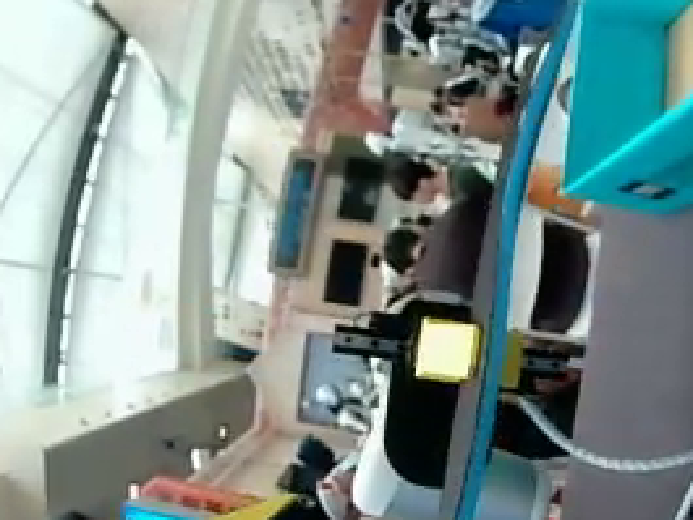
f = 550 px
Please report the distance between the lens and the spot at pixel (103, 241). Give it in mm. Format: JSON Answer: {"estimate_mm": 7539}
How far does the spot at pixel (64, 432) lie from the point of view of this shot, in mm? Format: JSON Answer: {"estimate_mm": 5816}
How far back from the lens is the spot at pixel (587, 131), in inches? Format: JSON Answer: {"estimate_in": 25.2}
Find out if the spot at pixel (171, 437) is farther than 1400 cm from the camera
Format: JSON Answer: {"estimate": false}
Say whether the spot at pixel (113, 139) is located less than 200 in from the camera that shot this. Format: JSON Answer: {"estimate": false}
